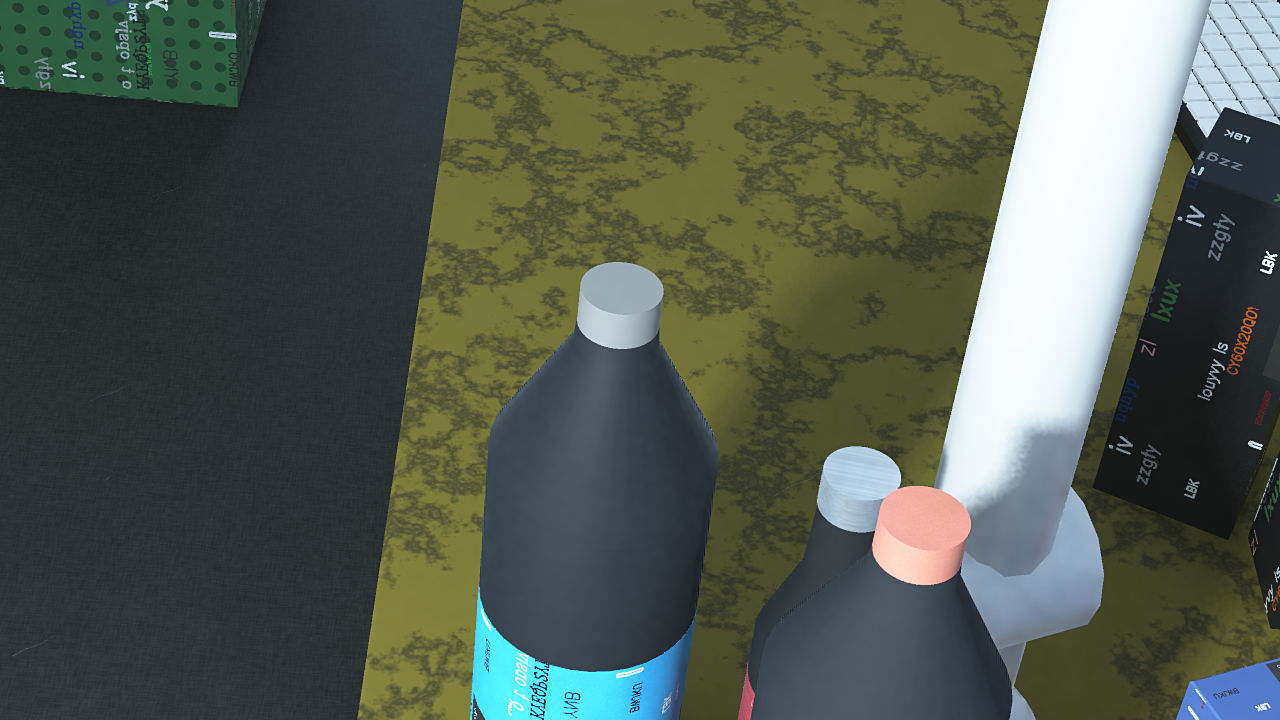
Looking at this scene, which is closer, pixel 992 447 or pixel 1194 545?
pixel 992 447

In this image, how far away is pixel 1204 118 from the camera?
1.494m

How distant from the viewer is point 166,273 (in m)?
2.266

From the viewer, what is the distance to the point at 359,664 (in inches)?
75.19

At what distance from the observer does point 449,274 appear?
1328 mm

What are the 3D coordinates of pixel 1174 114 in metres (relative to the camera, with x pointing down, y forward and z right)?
(-0.087, 0.825, 0.189)

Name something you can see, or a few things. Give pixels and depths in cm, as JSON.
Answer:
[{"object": "bottle", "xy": [595, 522], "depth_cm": 85.3}]

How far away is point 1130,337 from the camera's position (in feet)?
4.400

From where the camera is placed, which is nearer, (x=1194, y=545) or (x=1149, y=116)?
(x=1149, y=116)

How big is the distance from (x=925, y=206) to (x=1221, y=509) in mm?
300

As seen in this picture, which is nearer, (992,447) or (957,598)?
(957,598)

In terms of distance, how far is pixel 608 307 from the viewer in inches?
32.56

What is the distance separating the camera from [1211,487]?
1204 mm

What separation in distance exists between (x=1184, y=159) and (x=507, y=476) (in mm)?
753

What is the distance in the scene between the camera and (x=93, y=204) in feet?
7.668

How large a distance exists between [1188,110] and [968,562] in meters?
0.635

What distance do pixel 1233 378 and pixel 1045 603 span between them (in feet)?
0.801

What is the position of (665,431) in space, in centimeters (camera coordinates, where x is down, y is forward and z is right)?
(2.6, 85.4, 0.9)
